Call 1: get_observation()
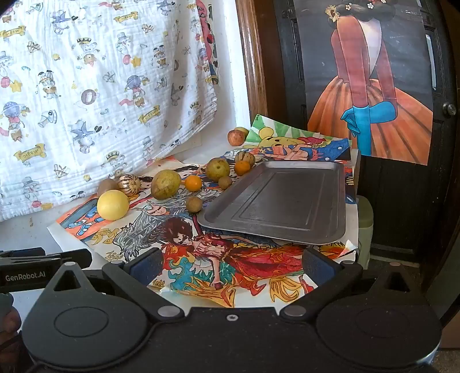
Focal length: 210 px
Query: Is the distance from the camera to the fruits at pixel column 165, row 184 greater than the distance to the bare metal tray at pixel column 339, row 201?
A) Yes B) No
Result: A
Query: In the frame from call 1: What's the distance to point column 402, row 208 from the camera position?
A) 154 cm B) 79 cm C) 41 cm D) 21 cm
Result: B
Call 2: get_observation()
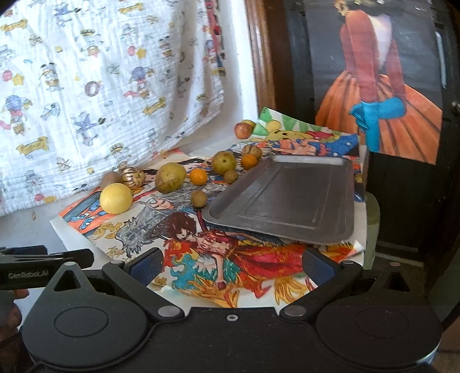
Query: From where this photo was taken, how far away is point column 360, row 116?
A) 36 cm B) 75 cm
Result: B
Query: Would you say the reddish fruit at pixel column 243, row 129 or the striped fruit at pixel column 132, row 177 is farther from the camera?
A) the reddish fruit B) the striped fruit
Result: A
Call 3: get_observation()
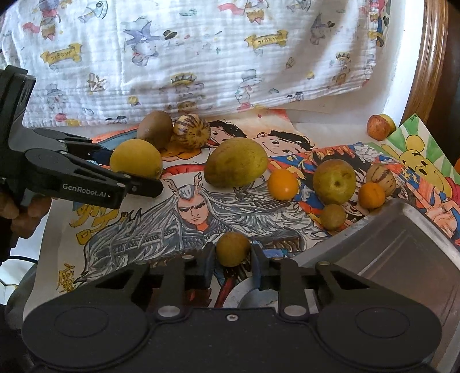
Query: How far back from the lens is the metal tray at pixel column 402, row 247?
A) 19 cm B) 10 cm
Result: A
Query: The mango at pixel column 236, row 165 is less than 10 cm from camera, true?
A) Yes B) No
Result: B
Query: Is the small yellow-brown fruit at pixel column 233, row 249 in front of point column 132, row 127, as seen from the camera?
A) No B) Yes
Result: B
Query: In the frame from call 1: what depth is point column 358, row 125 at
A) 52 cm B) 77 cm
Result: B
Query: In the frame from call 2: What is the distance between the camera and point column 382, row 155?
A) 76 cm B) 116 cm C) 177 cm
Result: A
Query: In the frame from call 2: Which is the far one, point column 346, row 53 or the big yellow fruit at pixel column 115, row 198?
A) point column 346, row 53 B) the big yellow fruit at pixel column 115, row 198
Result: A
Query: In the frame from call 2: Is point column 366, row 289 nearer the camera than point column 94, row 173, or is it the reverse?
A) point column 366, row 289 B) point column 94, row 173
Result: A
